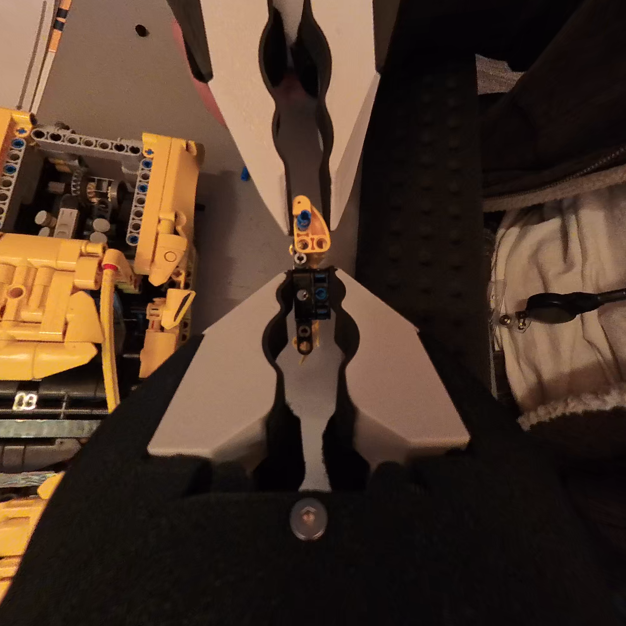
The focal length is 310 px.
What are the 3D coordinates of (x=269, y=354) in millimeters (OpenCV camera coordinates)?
(-13, 12, 93)

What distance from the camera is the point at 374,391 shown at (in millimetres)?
77

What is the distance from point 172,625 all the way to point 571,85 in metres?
0.34

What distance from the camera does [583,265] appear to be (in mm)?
253

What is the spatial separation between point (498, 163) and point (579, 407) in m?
0.21

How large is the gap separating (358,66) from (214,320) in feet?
0.54

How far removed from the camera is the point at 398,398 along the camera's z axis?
7.5 centimetres

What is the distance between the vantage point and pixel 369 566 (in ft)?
0.15

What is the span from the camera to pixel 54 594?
4.7 centimetres

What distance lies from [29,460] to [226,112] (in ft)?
0.57

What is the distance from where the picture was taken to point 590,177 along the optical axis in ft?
0.75

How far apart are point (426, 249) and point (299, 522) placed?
0.22m

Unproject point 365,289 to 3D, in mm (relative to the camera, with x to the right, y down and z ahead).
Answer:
(19, -9, 116)

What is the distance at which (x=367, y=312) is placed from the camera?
0.341ft

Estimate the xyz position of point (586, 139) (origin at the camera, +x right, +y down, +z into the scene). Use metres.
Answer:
(0.200, -0.128, 0.221)

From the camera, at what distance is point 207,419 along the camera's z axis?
0.232 feet

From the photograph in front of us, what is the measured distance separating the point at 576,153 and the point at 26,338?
35.9 centimetres

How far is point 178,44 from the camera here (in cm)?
23.5
